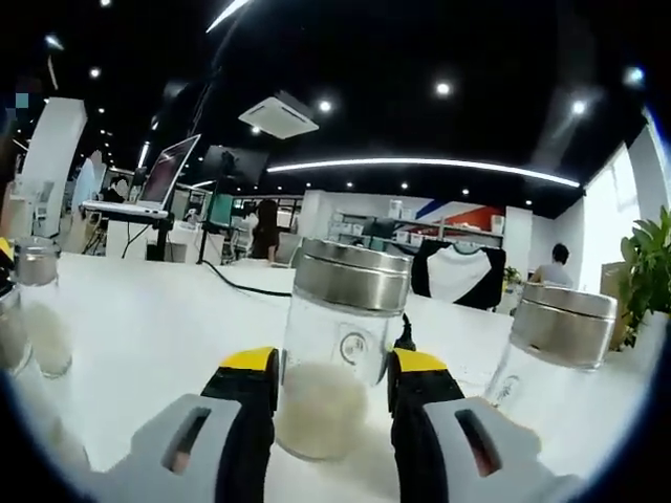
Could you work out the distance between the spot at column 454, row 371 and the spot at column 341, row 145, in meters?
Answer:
4.41
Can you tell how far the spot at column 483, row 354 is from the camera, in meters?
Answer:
0.26
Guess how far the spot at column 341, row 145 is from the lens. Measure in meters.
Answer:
4.01
